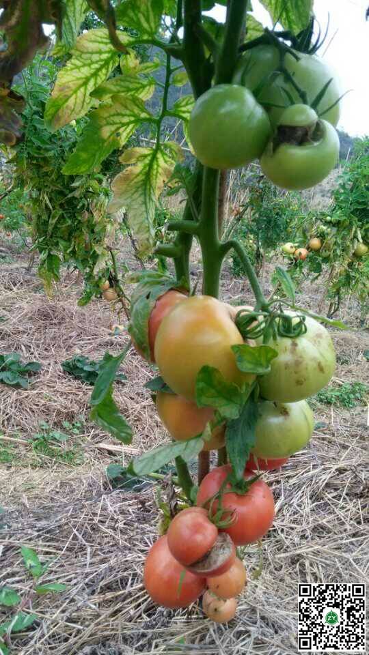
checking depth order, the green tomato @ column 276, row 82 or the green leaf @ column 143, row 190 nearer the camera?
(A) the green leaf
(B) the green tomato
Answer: B
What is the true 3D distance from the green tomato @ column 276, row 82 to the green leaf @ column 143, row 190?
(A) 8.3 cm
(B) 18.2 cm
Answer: B
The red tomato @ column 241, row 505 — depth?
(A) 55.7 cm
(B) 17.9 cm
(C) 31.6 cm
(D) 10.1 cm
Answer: A
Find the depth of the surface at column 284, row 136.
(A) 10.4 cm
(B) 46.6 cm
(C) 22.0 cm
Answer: B
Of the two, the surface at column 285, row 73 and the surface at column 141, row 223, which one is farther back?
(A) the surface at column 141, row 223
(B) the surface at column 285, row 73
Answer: A
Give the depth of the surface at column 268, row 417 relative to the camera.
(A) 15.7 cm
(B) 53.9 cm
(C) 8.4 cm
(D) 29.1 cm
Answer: B
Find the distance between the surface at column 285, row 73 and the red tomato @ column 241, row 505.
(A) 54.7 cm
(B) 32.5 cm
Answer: B
